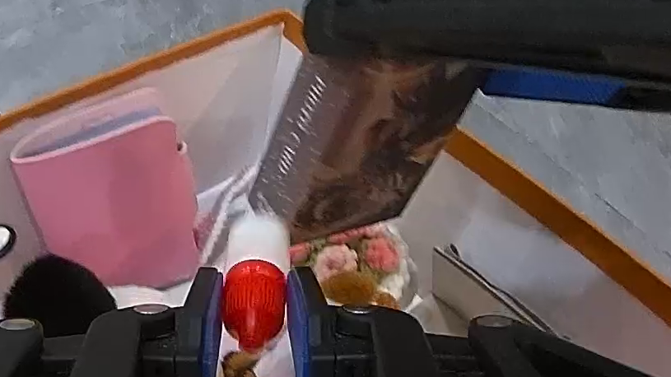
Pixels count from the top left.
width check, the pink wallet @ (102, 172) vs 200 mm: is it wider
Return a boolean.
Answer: False
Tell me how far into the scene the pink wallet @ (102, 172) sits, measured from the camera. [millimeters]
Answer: Approximately 253 mm.
